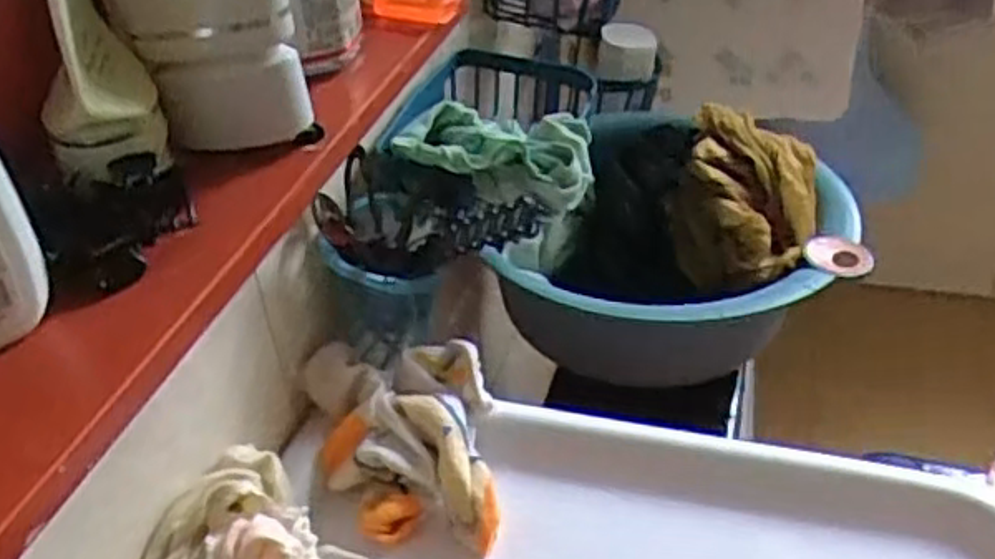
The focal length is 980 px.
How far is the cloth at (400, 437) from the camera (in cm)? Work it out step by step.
Opposite edges: (403, 350), (403, 542)
Physical size ~ 11.3 cm
Size in the image = 542 - 350 = 192 px
Depth = focal length * physical size / size in the image = 980 * 11.3 / 192 = 57.7 cm
